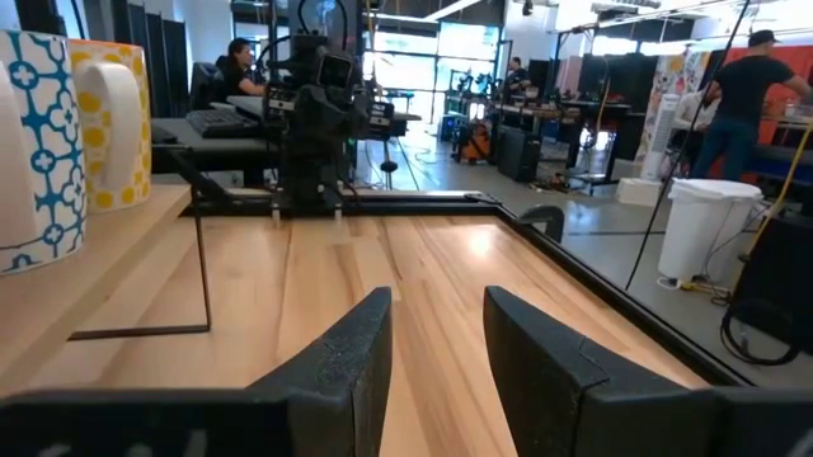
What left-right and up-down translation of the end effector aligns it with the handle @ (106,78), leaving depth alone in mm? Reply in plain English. To aim the arm at the handle @ (106,78), jog it 178 millimetres to the left and 56 millimetres up.
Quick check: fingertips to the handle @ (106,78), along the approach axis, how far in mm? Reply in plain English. Along the gripper's pointing direction, the handle @ (106,78) lies ahead of the fingertips by 151 millimetres.
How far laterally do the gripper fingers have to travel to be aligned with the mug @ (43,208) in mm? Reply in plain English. For the fingers to line up with the mug @ (43,208), the hand should shift 179 millimetres to the left.
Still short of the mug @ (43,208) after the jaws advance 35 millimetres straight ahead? Yes.
